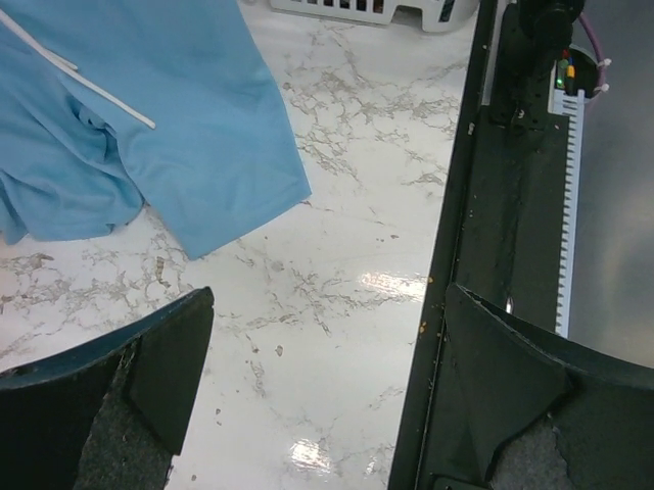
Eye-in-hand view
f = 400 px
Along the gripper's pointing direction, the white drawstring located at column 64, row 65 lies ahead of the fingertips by 11.7 inches.
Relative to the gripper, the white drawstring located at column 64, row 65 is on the left.
